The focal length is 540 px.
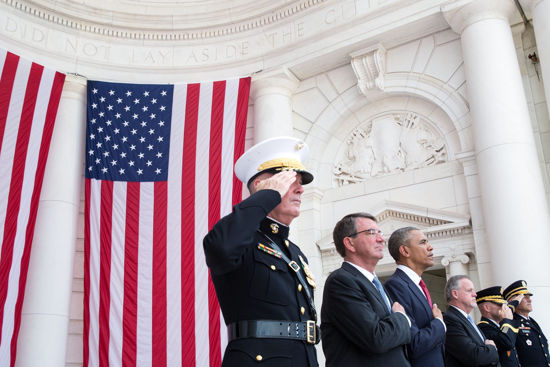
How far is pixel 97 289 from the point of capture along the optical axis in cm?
817

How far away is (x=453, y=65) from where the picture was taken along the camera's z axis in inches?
319

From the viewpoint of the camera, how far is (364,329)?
265 centimetres

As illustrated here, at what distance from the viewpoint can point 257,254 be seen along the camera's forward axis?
2.37 meters

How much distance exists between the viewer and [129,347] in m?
7.93

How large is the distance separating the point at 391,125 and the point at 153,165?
3911mm

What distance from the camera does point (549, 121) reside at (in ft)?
23.6

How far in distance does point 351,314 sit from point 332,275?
0.97 ft

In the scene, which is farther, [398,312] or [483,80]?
[483,80]

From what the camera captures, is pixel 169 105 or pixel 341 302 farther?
pixel 169 105

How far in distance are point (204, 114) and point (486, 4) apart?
4573 mm

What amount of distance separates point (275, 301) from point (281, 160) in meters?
0.72

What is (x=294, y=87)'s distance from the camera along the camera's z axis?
950cm

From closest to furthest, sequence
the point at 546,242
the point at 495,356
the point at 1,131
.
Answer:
the point at 495,356
the point at 546,242
the point at 1,131

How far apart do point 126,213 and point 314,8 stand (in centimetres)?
467

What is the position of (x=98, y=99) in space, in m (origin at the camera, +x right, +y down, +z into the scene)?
(-3.06, -1.45, 9.23)

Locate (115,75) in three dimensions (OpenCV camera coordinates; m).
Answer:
(-2.95, -1.99, 9.86)

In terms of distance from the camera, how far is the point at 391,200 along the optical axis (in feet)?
26.3

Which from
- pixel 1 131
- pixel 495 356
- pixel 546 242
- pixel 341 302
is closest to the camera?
pixel 341 302

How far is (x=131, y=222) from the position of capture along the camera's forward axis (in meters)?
8.55

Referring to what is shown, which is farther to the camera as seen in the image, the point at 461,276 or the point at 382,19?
the point at 382,19

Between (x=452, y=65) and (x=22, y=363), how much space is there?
301 inches

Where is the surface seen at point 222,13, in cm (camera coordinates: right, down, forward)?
(-99, -317, 1003)
